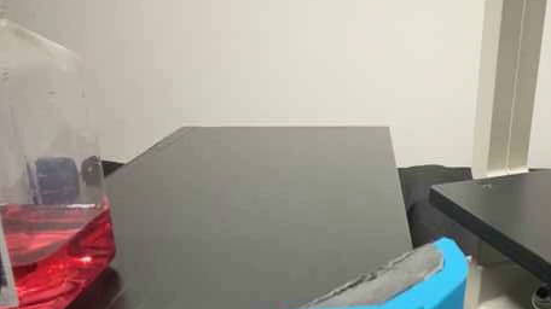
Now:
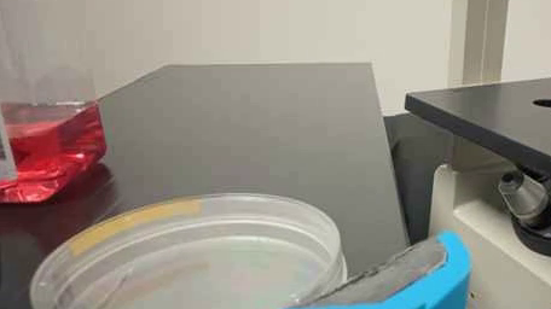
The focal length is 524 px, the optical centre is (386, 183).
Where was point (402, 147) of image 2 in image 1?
[420, 212]
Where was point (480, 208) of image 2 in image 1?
[507, 306]
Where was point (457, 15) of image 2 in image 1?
[483, 100]
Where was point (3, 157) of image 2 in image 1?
[4, 284]
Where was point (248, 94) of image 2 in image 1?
[264, 170]
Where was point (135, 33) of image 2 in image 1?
[152, 82]
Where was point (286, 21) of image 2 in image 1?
[303, 72]
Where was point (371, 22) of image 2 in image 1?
[387, 74]
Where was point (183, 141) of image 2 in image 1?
[196, 237]
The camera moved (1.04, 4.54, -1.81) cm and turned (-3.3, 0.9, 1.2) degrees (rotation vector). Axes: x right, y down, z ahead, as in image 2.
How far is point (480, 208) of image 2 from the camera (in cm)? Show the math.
In image 1: (507, 306)
Lens distortion: small
Corrected for the turn = (507, 306) rotated by (3.3, -0.9, -1.2) degrees = (499, 272)
Shift in y = 272 - 208 = 64 px
Pixels from centre = 272 - 183 = 89 px
Depth = (focal length * move down - pixels from centre * move ahead) / shift = (524 * 4.54 - 89 * (-1.81)) / 64 = (2378.96 - (-161.09)) / 64 = 2540.05 / 64 = 39.7 cm
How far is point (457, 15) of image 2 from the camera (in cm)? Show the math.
In image 1: (483, 100)
Lens distortion: small
Corrected for the turn = (483, 100) rotated by (3.3, -0.9, -1.2) degrees = (473, 67)
Shift in y = 67 - 15 = 52 px
Pixels from centre = 67 - 183 = -116 px
Depth = (focal length * move down - pixels from centre * move ahead) / shift = (524 * 4.54 - (-116) * (-1.81)) / 52 = (2378.96 - 209.96) / 52 = 2169 / 52 = 41.7 cm
